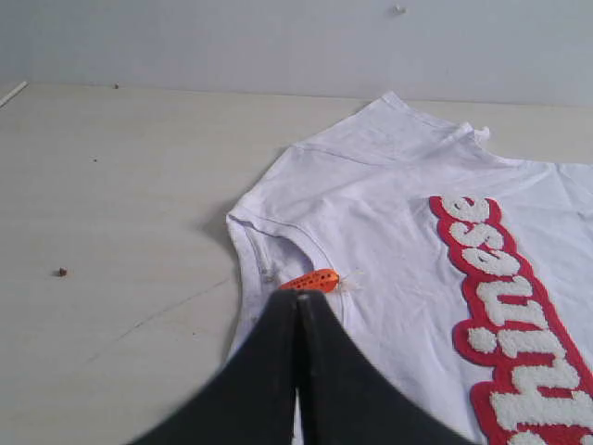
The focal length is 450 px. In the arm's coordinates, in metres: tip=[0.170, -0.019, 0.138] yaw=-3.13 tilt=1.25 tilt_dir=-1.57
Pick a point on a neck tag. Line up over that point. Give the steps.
Neck tag: pixel (311, 279)
Going straight down, the gripper lands: below the image
Offset right in the image ≈ 0.020 m
Offset up in the image ≈ 0.157 m
Image right, in the arm's axes = (cos(yaw), sin(yaw)) = (cos(-3.13), sin(-3.13)) = (-1.000, -0.012)
Image up, in the arm's axes = (-sin(yaw), cos(yaw)) = (0.012, -1.000)
Move = offset right × image right + offset up × image up = 0.020 × (-1.000, -0.012) + 0.157 × (0.012, -1.000) = (-0.018, -0.157) m
Target = tip + move = (0.170, -0.019) + (-0.018, -0.157) = (0.152, -0.176) m
Distance to move = √((-0.018)² + (-0.157)²) = 0.158 m
Lined up before the move (within 0.02 m)? 0.158 ≥ 0.02, so no
